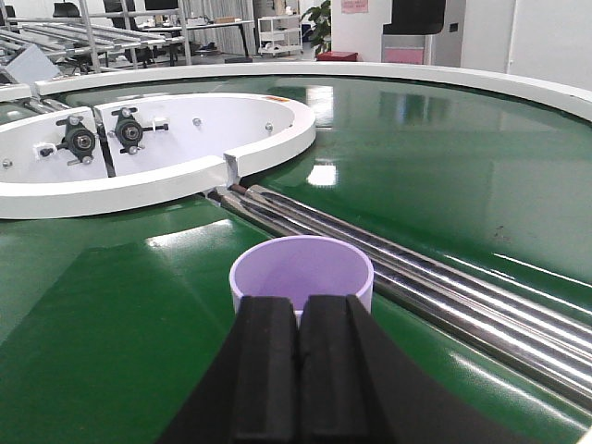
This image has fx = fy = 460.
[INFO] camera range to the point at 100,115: 1000 millimetres
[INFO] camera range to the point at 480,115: 917 millimetres
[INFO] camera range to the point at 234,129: 1062 millimetres
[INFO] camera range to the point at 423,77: 1269 millimetres
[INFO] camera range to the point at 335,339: 100 millimetres
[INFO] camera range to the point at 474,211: 526 millimetres
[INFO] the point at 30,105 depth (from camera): 1255 millimetres
